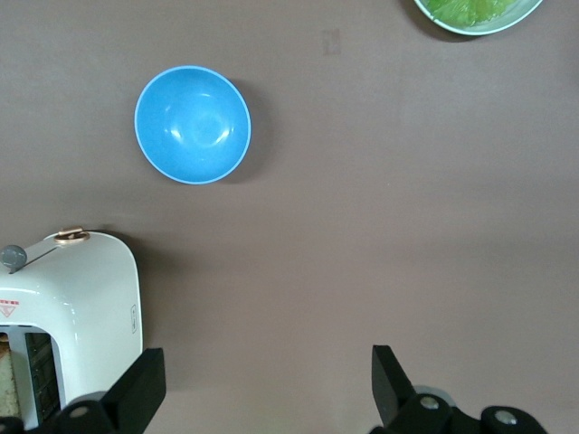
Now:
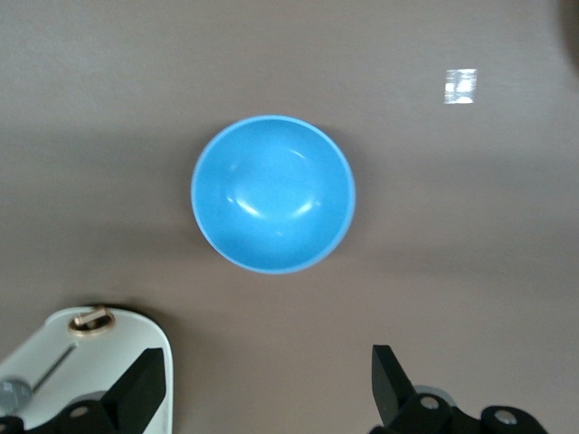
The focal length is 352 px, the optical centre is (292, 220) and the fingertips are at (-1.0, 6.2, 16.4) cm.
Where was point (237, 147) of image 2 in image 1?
[165, 92]
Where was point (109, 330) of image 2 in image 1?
[85, 240]
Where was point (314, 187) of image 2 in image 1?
[226, 119]
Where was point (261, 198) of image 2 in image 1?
[190, 132]
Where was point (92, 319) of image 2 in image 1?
[71, 232]
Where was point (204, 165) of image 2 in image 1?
[143, 107]
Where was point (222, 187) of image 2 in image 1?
[160, 126]
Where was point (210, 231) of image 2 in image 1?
[154, 159]
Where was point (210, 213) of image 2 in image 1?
[154, 146]
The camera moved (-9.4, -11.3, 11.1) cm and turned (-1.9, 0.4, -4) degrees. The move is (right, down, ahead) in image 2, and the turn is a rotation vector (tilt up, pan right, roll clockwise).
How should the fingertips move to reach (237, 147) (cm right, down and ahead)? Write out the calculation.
In image 1: (165, 92)
Lens distortion: small
Corrected for the turn = (165, 92) rotated by (1.9, -0.4, 4) degrees = (170, 69)
Shift in y = 69 - 147 = -78 px
Pixels from centre = 69 - 220 = -151 px
Depth = (focal length * move down - pixels from centre * move ahead) / shift = (352 * (-11.3) - (-151) * 11.1) / (-78) = (-3977.6 - (-1676.1)) / (-78) = -2301.5 / (-78) = 29.5 cm
Right of the camera = (x - centre x) * depth / focal length = (237 - 292) * 29.5 / 352 = -4.6 cm
Down from the camera = (y - centre y) * depth / focal length = (147 - 220) * 29.5 / 352 = -6.1 cm
Offset = (right, down, depth) - fingertips = (-4.6, -6.1, 29.5) - (-1.0, 6.2, 16.4) = (-3.6, -12.3, 13.1) cm
Between the fingers? no
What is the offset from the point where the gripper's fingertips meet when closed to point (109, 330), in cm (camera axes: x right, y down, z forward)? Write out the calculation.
In image 1: (85, 240)
Lens distortion: small
Corrected for the turn = (85, 240) rotated by (1.9, -0.4, 4) degrees = (81, 214)
Shift in y = 214 - 330 = -116 px
Pixels from centre = 214 - 220 = -6 px
Depth = (focal length * move down - pixels from centre * move ahead) / shift = (352 * (-11.3) - (-6) * 11.1) / (-116) = (-3977.6 - (-66.6)) / (-116) = -3911 / (-116) = 33.7 cm
Right of the camera: about -17.7 cm
Down from the camera: about 10.6 cm
Offset = (right, down, depth) - fingertips = (-17.7, 10.6, 33.7) - (-1.0, 6.2, 16.4) = (-16.7, 4.4, 17.3) cm
Between the fingers? no
